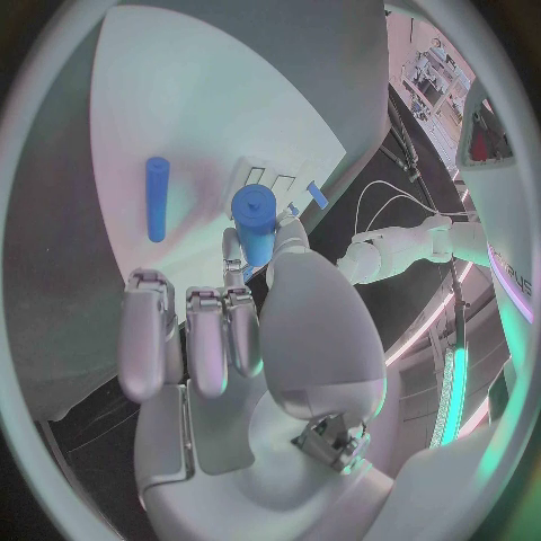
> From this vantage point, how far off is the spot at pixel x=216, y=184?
Estimated at 120 millimetres.
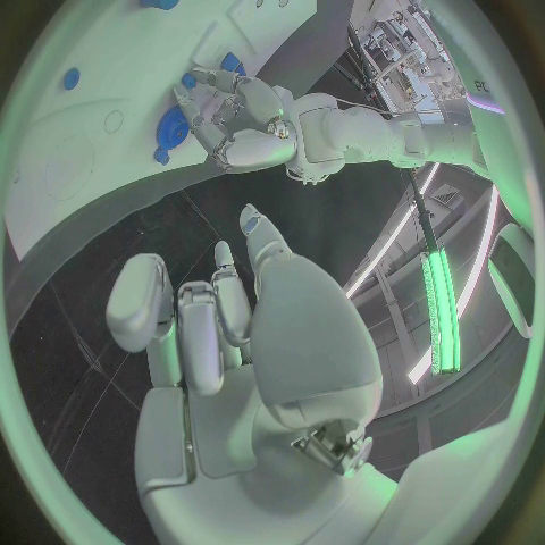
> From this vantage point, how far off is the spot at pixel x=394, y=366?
Estimated at 1593 millimetres.
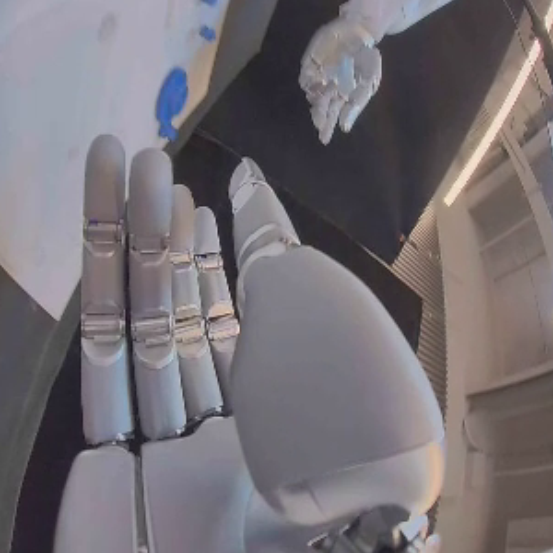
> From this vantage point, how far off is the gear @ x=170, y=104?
Estimated at 255 millimetres.
